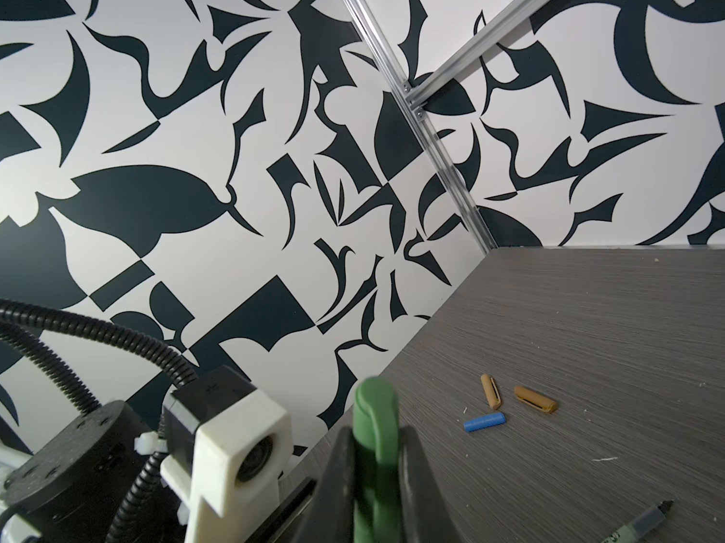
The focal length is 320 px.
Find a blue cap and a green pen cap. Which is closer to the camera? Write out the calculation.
Blue cap: pixel (485, 421), depth ≈ 44.4 cm
Green pen cap: pixel (374, 415), depth ≈ 8.4 cm
Comparison: 8.4 < 44.4
Answer: green pen cap
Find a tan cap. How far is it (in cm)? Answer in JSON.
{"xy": [491, 391], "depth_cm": 47.8}
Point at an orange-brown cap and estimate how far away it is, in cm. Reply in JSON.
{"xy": [535, 399], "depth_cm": 42.5}
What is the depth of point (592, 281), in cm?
54.0
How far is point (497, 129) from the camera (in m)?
0.655
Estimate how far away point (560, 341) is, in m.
0.484
